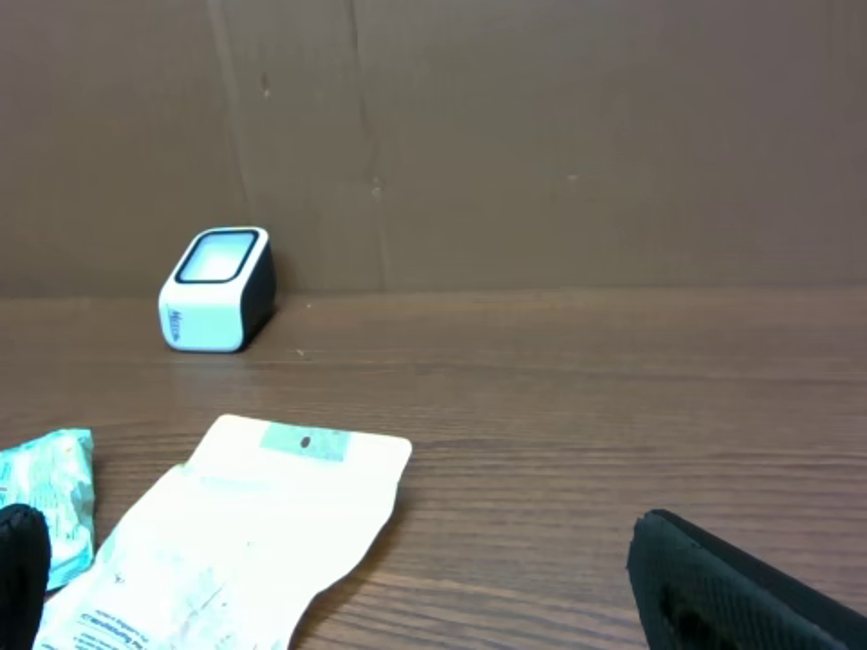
- Would panning the wrist camera slightly right bring the white pouch nearer the image centre? Format: JSON
- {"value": "no"}
- If the scanner were shoved to the left across the picture, would it head toward the edge or the middle? Format: JSON
- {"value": "the edge"}
- If the scanner were picked up and set down right beside the white pouch, would it have moved mostly away from the camera or toward the camera? Format: JSON
- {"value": "toward the camera"}
